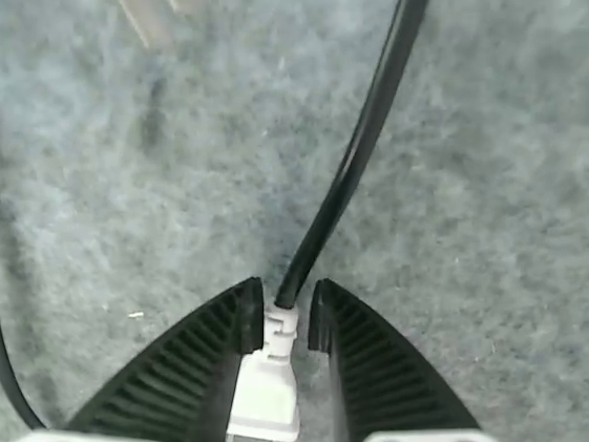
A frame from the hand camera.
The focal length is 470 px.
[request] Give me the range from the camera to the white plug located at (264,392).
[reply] 12.8 centimetres
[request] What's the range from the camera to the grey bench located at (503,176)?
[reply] 11.5 centimetres
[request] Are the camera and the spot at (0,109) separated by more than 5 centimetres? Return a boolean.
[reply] true
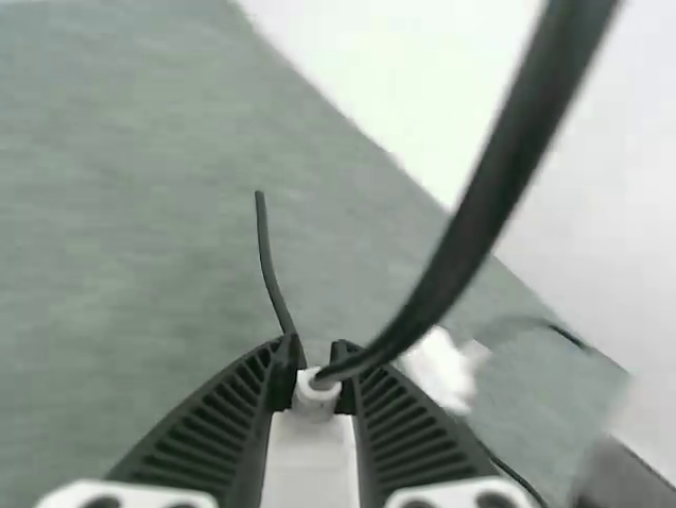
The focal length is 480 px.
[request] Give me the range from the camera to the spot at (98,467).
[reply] 24.3 centimetres
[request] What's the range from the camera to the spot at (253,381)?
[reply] 10.7 centimetres
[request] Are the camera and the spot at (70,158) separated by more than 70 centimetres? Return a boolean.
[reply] false
